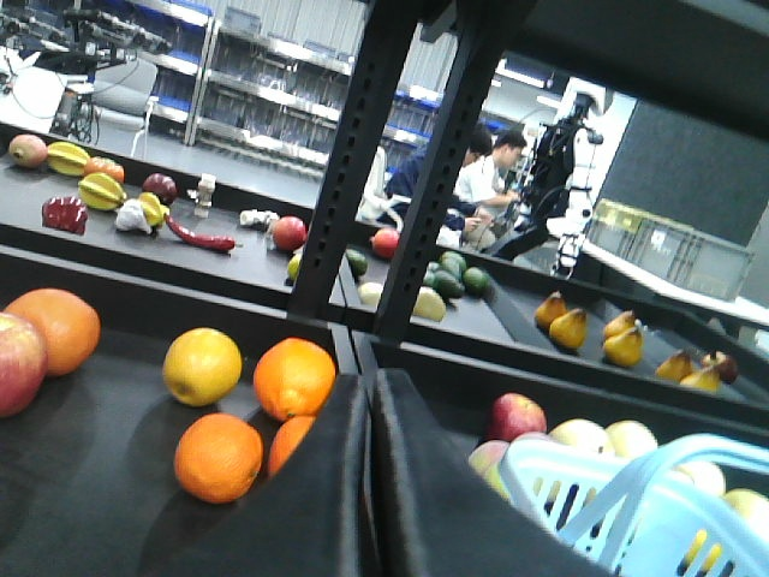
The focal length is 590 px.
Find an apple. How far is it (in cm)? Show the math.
Pixel: (22, 345)
Edges: (24, 320), (24, 409)
Apparent size = 409 - 320 = 89 px
Real size: about 8.1 cm
Depth = focal length * real size / apparent size = 590 * 8.1 / 89 = 53.7 cm
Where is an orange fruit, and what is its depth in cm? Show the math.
Pixel: (65, 319)
Edges: (36, 289), (83, 361)
Apparent size = sqrt((83 - 36)^2 + (361 - 289)^2) = 86 px
Real size: about 8.9 cm
Depth = focal length * real size / apparent size = 590 * 8.9 / 86 = 61.1 cm
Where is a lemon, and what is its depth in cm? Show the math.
Pixel: (204, 361)
Edges: (173, 394), (230, 337)
Apparent size = sqrt((230 - 173)^2 + (394 - 337)^2) = 81 px
Real size: about 8.4 cm
Depth = focal length * real size / apparent size = 590 * 8.4 / 81 = 61.2 cm
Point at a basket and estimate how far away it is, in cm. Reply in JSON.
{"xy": [631, 516], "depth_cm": 33.0}
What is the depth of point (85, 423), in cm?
58.1
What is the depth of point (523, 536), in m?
0.066
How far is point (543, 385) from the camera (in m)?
0.882
